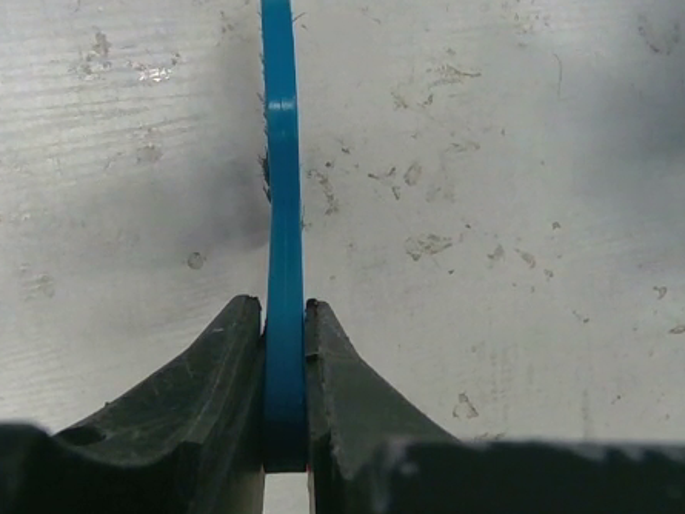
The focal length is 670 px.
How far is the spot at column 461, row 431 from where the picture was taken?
317 mm.

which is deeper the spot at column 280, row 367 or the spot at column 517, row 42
The spot at column 517, row 42.

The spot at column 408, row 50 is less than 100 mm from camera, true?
No.

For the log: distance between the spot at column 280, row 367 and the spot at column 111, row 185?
164 mm.

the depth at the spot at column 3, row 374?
252 mm.

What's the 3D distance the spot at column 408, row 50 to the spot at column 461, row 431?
175 mm.

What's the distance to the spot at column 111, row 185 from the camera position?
254 mm.

